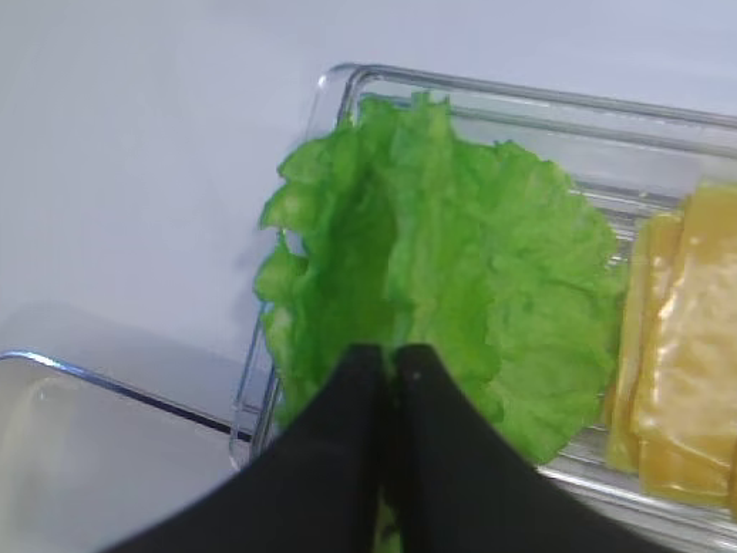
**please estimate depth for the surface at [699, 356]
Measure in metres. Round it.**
Maybe 0.21 metres.

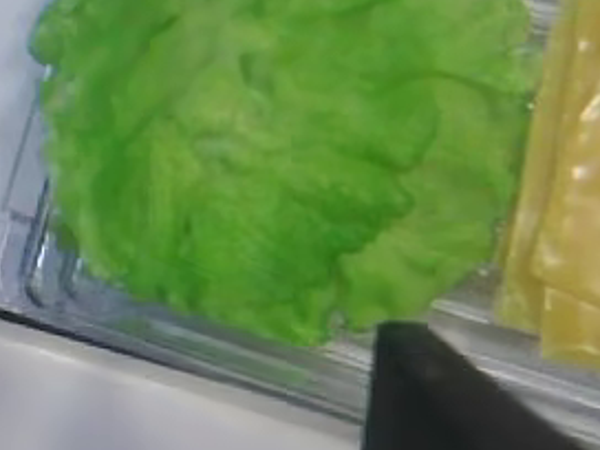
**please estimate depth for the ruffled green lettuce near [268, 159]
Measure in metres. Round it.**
Maybe 0.25 metres.

